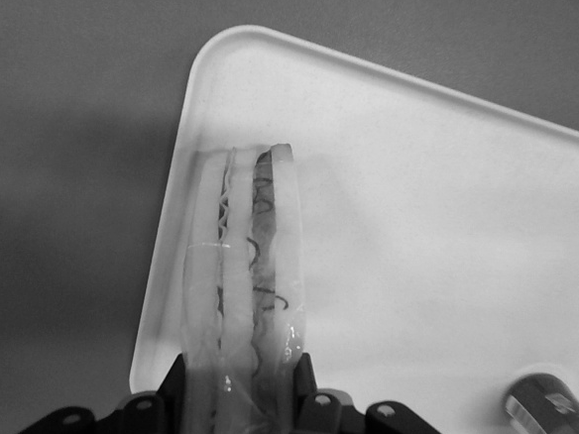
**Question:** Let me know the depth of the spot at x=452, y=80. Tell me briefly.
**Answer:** Roughly 9 inches.

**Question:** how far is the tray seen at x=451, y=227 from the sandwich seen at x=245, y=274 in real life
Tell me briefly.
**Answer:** Roughly 6 inches in a straight line.

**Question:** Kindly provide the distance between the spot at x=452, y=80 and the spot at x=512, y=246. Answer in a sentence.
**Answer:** The distance is about 5 inches.

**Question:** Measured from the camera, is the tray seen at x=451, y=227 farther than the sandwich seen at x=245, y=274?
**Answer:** Yep

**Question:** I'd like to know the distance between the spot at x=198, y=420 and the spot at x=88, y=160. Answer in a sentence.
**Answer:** It's about 7 inches.

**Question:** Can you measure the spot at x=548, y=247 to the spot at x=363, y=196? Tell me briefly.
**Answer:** Straight line: 5 inches.

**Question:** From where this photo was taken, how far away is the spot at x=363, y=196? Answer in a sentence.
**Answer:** Its depth is about 9 inches.

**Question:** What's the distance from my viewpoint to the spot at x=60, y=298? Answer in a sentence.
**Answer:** It's about 10 inches away.

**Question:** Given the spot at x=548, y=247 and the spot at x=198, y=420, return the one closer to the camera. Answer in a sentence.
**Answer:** That would be the spot at x=198, y=420.

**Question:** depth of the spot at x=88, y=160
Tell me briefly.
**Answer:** 9 inches or so.

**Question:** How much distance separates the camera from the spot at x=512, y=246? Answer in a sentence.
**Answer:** Its depth is about 10 inches.

